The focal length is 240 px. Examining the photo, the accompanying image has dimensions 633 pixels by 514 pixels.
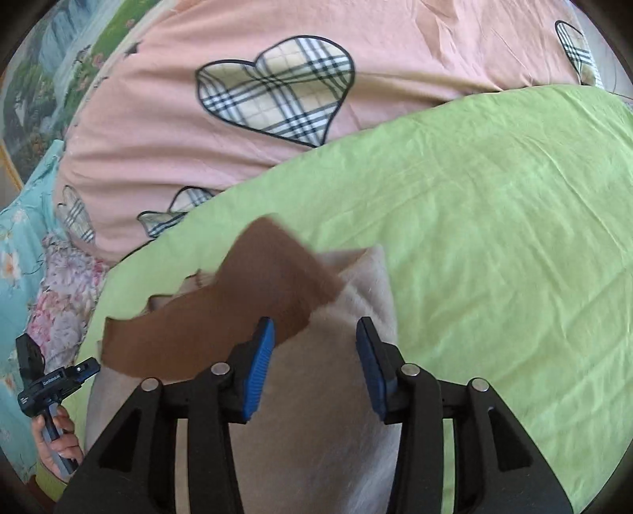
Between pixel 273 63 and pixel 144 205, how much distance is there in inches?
13.21

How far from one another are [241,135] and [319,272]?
0.802 feet

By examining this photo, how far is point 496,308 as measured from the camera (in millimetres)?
120

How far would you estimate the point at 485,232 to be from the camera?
151 mm

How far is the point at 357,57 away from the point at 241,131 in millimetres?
179

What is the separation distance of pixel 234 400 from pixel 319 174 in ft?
0.86

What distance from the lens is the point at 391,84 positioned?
0.23 meters

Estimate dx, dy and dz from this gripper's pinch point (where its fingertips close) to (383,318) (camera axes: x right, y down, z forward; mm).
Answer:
(43, -1, 18)

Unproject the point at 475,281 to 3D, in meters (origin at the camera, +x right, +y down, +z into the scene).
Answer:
(0.109, 0.013, 0.139)

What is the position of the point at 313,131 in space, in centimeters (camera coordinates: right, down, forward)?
(0.1, -17.4, 29.3)

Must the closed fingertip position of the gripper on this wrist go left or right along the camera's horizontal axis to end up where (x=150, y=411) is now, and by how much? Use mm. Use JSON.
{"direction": "left", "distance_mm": 52}

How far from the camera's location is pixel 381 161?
0.811ft

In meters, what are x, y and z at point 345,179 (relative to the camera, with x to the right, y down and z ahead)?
(0.035, -0.092, 0.260)

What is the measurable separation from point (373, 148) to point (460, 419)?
10.76 inches

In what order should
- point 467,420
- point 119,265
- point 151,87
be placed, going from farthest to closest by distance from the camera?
1. point 119,265
2. point 151,87
3. point 467,420

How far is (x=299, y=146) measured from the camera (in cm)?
30.9

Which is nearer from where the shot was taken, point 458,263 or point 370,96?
point 458,263

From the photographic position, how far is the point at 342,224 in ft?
0.76

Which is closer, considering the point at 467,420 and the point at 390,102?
the point at 467,420

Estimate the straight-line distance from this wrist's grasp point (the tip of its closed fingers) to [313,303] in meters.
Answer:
0.04

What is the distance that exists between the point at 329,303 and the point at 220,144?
282 mm

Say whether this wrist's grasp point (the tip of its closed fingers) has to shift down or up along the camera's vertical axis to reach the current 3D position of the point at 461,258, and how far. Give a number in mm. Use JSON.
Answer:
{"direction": "up", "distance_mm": 39}

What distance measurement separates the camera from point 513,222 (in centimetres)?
14.1

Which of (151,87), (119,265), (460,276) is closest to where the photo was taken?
(460,276)

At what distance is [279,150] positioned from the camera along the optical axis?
0.31 meters

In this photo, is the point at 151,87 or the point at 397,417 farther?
the point at 151,87

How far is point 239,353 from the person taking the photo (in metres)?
0.09
